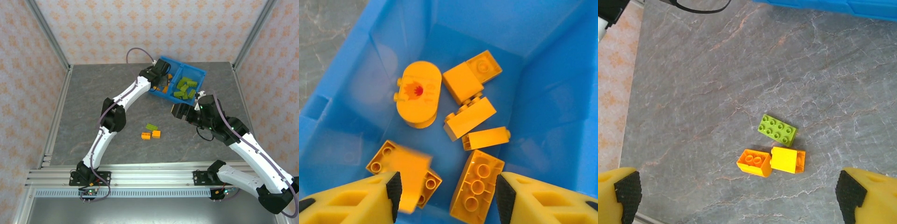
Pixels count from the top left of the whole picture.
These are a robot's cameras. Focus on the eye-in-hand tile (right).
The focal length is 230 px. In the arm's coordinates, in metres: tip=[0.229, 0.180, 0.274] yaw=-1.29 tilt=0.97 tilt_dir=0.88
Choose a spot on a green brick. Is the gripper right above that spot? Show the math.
Green brick: pixel (777, 129)
Where the gripper would land: (868, 166)
Gap right in the image ~ -0.121 m
Gap up in the image ~ 0.056 m
Image right, in the arm's axes = (cos(yaw), sin(yaw)) = (cos(-1.29), sin(-1.29)) = (0.277, -0.961)
Image up, in the arm's axes = (-sin(yaw), cos(yaw)) = (0.961, 0.277)
Move = gap right * image right + gap up * image up = -0.121 * (0.277, -0.961) + 0.056 * (0.961, 0.277) = (0.020, 0.132) m
Goal = tip + move = (0.229, 0.180) + (0.020, 0.132) = (0.249, 0.312) m
Distance to move = sqrt(0.020**2 + 0.132**2) = 0.134 m
Lined up (within 0.02 m)? 0.134 >= 0.02, so no
